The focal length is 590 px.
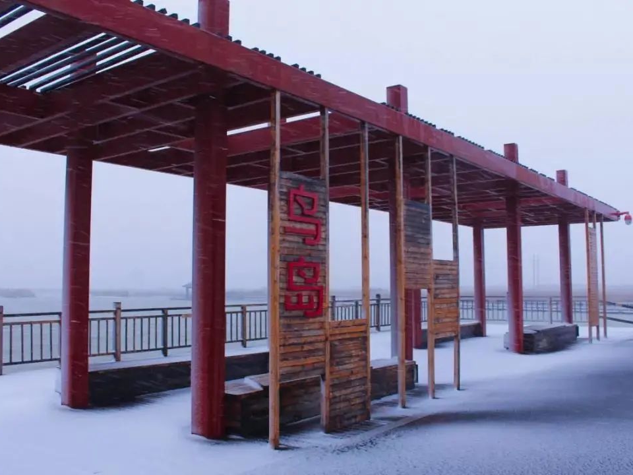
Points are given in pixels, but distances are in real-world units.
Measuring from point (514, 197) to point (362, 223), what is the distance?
8.67 meters

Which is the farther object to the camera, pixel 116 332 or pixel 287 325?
pixel 116 332

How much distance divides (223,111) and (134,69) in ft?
4.10

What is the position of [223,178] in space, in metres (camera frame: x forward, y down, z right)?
(7.34, -0.73, -1.16)

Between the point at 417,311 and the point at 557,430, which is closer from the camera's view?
the point at 557,430

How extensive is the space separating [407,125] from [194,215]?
394cm

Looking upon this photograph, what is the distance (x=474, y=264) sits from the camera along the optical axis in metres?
21.3

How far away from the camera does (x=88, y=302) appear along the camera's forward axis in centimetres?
931

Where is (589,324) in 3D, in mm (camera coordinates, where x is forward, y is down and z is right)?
(18344, 2689, 8478)

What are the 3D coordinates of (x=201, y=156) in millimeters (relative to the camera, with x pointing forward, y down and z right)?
(7340, -1003, -1428)

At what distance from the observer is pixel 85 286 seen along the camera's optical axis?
906cm

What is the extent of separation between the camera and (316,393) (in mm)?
8164

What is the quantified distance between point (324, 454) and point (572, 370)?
8127 mm

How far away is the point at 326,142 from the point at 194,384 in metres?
3.43

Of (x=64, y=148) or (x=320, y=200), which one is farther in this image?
(x=64, y=148)

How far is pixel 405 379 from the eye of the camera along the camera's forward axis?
10211 mm

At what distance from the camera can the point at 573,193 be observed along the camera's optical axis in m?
17.5

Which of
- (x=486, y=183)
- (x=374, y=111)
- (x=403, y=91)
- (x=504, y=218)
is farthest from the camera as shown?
(x=504, y=218)

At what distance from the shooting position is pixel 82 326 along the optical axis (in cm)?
897

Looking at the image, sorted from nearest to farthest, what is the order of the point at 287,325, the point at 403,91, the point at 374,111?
the point at 287,325 < the point at 374,111 < the point at 403,91

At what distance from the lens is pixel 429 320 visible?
32.0 ft

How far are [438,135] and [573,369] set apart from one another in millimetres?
6227

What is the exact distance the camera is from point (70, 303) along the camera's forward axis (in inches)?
350
